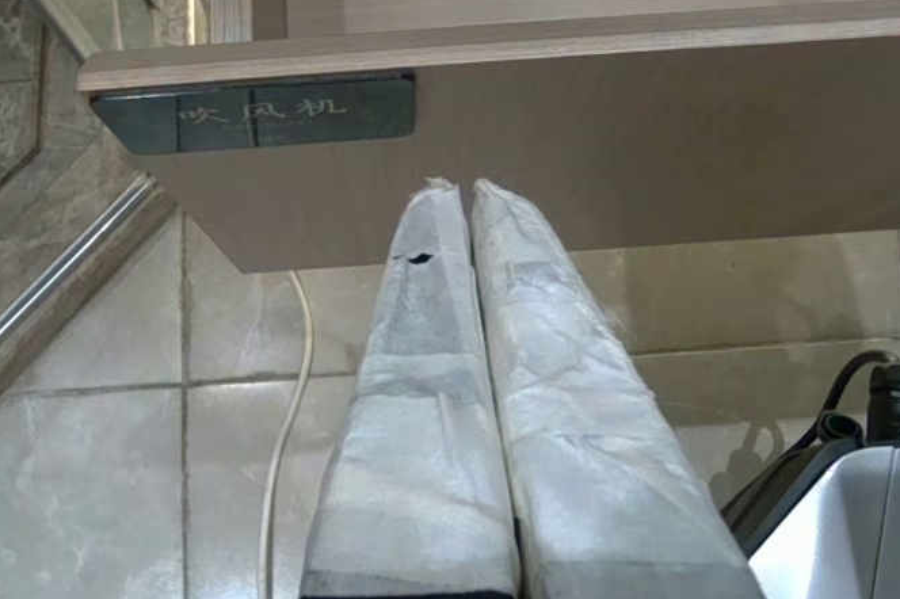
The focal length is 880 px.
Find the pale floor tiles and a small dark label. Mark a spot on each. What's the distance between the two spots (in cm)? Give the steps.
Pale floor tiles: pixel (63, 514), depth ~ 63.0 cm
Small dark label: pixel (258, 113), depth ~ 27.0 cm
Difference in the image plane ~ 29.4 cm
Depth difference = 63.0 - 27.0 = 36.0 cm
Distance = sqrt(difference in the image plane**2 + depth difference**2) = sqrt(29.4**2 + 36.0**2) = 46.5 cm
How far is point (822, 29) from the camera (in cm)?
24.8
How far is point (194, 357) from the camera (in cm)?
67.0
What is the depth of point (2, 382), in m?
0.646
